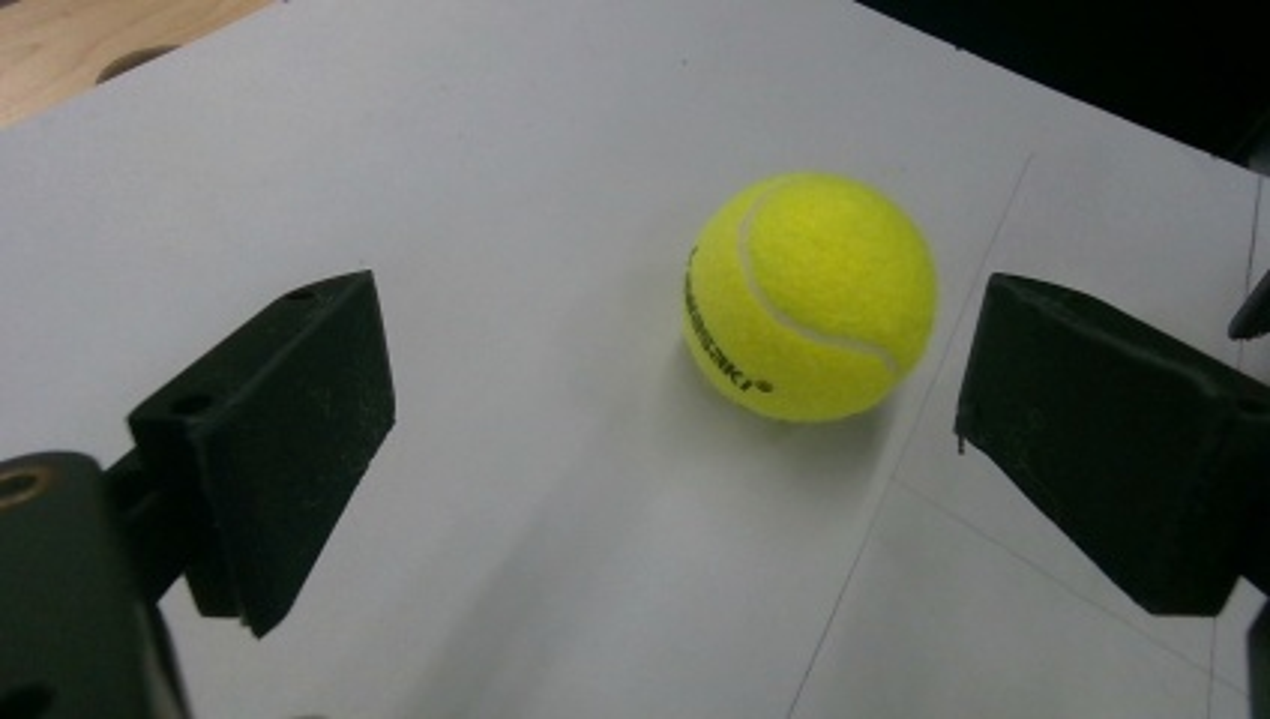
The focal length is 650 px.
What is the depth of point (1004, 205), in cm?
26.6
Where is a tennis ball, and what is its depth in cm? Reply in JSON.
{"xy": [810, 289], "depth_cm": 14.7}
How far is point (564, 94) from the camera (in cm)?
26.8
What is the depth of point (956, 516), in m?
0.186
